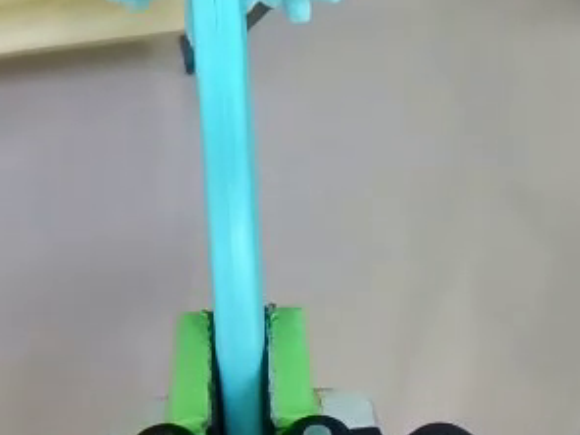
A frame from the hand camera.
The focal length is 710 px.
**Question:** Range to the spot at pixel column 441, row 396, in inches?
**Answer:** 24.3

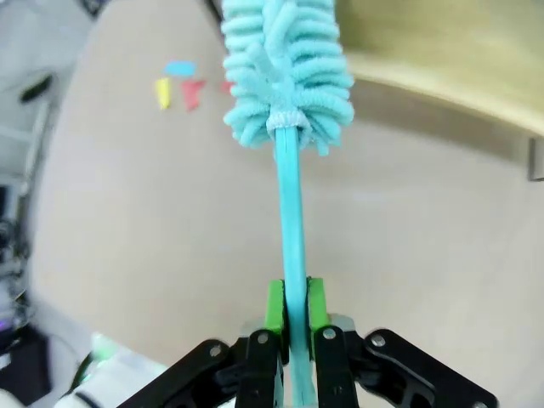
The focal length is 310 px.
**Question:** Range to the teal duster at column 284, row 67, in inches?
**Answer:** 5.2

